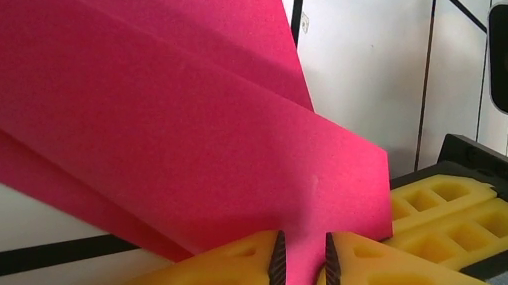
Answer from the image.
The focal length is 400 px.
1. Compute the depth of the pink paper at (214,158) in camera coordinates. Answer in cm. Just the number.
8.3
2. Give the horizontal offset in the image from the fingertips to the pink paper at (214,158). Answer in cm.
left 1.9
